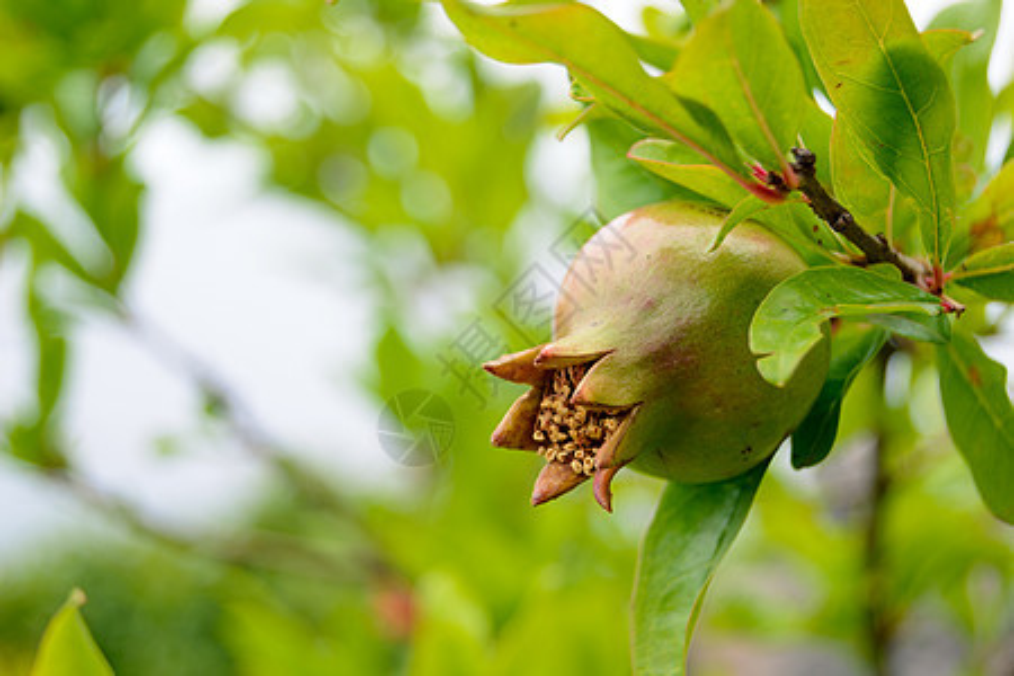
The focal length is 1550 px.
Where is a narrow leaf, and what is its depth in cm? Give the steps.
Pixel: (731, 194)
Edge pixels: (634, 145), (830, 255)
Size in the image = sqrt((830 - 634)**2 + (255 - 145)**2) = 225 px
True size ~ 5.0 cm
Depth = focal length * true size / size in the image = 1550 * 5.0 / 225 = 34.4 cm
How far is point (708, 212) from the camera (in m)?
0.352
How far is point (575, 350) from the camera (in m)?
0.337
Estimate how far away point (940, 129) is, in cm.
34.0
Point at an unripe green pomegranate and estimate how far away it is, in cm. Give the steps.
Pixel: (656, 357)
Edge pixels: (535, 487), (778, 239)
Size in the image = sqrt((778 - 535)**2 + (487 - 239)**2) = 347 px
True size ~ 7.6 cm
Depth = focal length * true size / size in the image = 1550 * 7.6 / 347 = 33.9 cm
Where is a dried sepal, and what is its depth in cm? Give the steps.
Pixel: (519, 368)
Edge pixels: (483, 366), (544, 370)
Size in the image = sqrt((544 - 483)**2 + (370 - 366)**2) = 61 px
True size ~ 1.4 cm
Depth = focal length * true size / size in the image = 1550 * 1.4 / 61 = 35.6 cm
